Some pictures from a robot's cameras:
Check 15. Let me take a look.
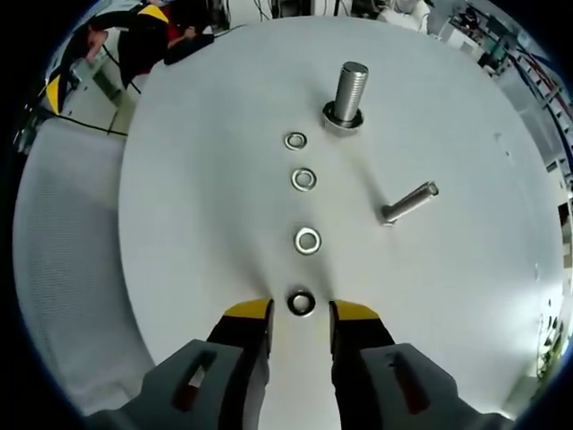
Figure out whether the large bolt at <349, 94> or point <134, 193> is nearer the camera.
The large bolt at <349, 94>, it seems.
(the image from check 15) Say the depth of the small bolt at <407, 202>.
Approximately 10.1 cm.
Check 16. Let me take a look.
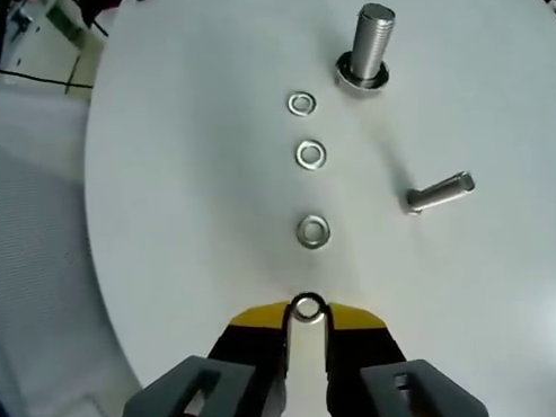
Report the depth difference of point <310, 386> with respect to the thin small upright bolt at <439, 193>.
Point <310, 386> is farther by 3.2 cm.
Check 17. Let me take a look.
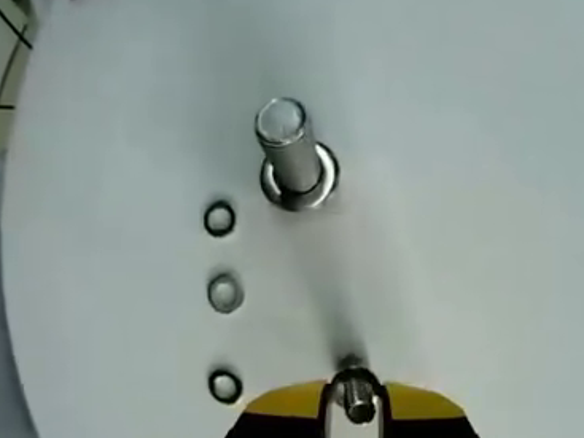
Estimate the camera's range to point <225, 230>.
That's 16.9 cm.
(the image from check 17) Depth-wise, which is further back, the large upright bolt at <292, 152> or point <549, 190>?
That's point <549, 190>.
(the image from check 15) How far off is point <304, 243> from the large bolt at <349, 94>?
~11.4 cm
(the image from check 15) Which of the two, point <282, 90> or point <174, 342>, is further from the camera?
I think point <282, 90>.
